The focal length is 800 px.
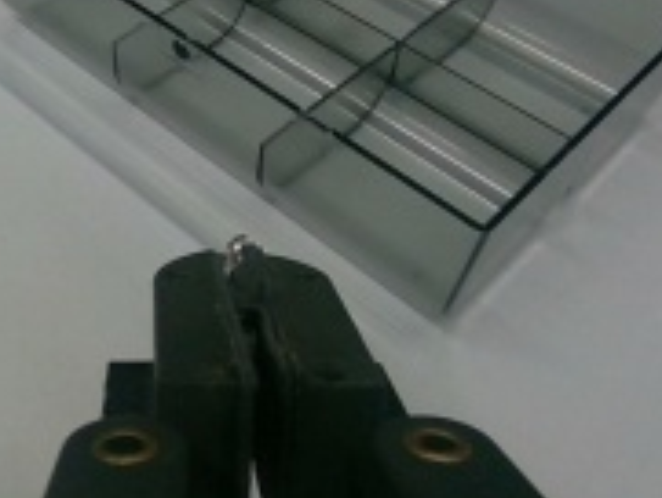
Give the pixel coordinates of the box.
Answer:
(345, 38)

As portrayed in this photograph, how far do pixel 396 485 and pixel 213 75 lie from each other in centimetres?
15.7

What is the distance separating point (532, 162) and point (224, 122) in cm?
8.9

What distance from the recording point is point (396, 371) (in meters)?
0.203

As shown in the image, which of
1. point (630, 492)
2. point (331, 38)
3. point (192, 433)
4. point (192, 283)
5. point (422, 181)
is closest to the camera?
point (192, 433)

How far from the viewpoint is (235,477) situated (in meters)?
0.079

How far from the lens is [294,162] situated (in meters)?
0.214

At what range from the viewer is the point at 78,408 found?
0.182 meters

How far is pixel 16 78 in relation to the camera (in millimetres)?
248

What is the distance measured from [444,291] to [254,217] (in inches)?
2.21

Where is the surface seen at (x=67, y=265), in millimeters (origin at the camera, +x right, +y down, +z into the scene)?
(-71, 4, 206)

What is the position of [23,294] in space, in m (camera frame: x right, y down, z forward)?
(-0.081, 0.012, 0.199)

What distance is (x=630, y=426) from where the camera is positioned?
20.4 cm

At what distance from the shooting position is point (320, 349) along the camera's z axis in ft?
0.272

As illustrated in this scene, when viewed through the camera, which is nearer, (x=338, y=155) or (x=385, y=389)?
(x=385, y=389)

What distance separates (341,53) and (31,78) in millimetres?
102

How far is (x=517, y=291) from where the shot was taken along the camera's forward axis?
224 millimetres

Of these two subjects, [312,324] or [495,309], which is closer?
[312,324]
